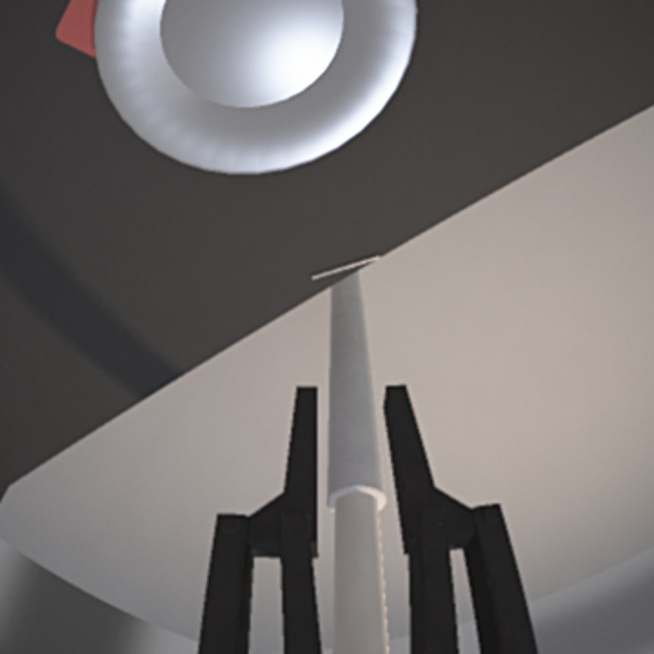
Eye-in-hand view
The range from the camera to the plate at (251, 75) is 29.4 cm.
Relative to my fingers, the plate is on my left.
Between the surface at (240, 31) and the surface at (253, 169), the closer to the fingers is the surface at (253, 169).
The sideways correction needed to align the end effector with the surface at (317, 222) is 1.1 cm left.
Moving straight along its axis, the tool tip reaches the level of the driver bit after 25.9 cm.
